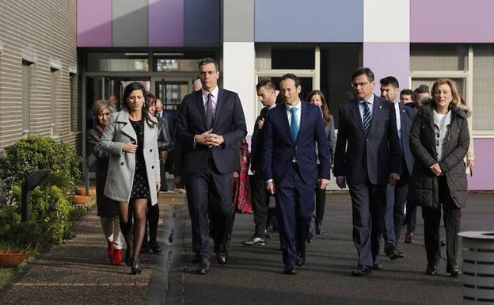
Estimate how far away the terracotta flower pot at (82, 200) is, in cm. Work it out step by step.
Endpoints: (73, 199), (91, 200)
True size ≈ 28.2 cm
Apparent size = √((91 − 73)² + (200 − 199)²) = 18 px
Focal length ≈ 1060 px
Depth = focal length × true size ÷ apparent size = 1060 × 28.2 ÷ 18 = 1660.7 cm
